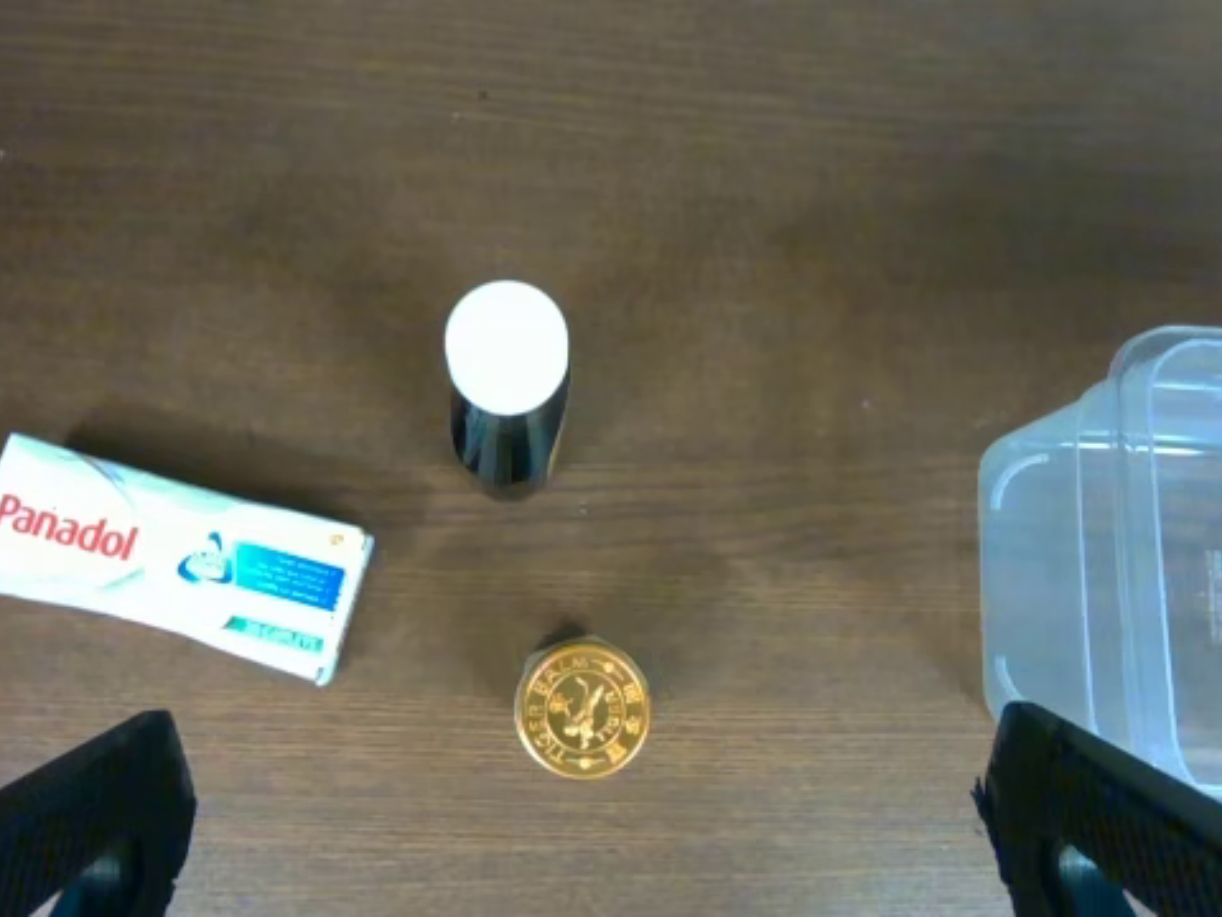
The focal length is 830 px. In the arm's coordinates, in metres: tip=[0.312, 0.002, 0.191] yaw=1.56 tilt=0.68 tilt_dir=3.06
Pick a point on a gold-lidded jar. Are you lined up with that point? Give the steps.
Gold-lidded jar: at (581, 706)
Spot straight below the gripper: (560, 686)
Offset right in the image ~ 0.006 m
Offset up in the image ~ -0.006 m
Image right, in the arm's axes = (cos(yaw), sin(yaw)) = (cos(1.56), sin(1.56)) = (0.011, 1.000)
Image up, in the arm's axes = (-sin(yaw), cos(yaw)) = (-1.000, 0.011)
Move = offset right * image right + offset up * image up = 0.006 * (0.011, 1.000) + (-0.006) * (-1.000, 0.011) = (0.006, 0.006) m
Goal = tip + move = (0.312, 0.002) + (0.006, 0.006) = (0.318, 0.008) m
Length of the move = sqrt(0.006**2 + 0.006**2) = 0.008 m
Lined up (within 0.02 m)? 0.008 < 0.02, so yes
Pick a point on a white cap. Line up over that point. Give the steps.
White cap: at (510, 383)
Spot straight below the gripper: (560, 686)
Offset right in the image ~ -0.016 m
Offset up in the image ~ 0.075 m
Image right, in the arm's axes = (cos(yaw), sin(yaw)) = (cos(1.56), sin(1.56)) = (0.011, 1.000)
Image up, in the arm's axes = (-sin(yaw), cos(yaw)) = (-1.000, 0.011)
Move = offset right * image right + offset up * image up = -0.016 * (0.011, 1.000) + 0.075 * (-1.000, 0.011) = (-0.075, -0.015) m
Goal = tip + move = (0.312, 0.002) + (-0.075, -0.015) = (0.237, -0.013) m
Length of the move = sqrt((-0.075)**2 + (-0.015)**2) = 0.076 m
Lined up before the move (within 0.02 m)? 0.076 >= 0.02, so no
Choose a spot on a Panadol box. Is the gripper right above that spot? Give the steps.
Panadol box: at (161, 554)
Spot straight below the gripper: (560, 686)
Offset right in the image ~ -0.127 m
Offset up in the image ~ 0.039 m
Image right, in the arm's axes = (cos(yaw), sin(yaw)) = (cos(1.56), sin(1.56)) = (0.011, 1.000)
Image up, in the arm's axes = (-sin(yaw), cos(yaw)) = (-1.000, 0.011)
Move = offset right * image right + offset up * image up = -0.127 * (0.011, 1.000) + 0.039 * (-1.000, 0.011) = (-0.040, -0.127) m
Goal = tip + move = (0.312, 0.002) + (-0.040, -0.127) = (0.272, -0.125) m
Length of the move = sqrt((-0.040)**2 + (-0.127)**2) = 0.133 m
Lined up (within 0.02 m)? 0.133 >= 0.02, so no
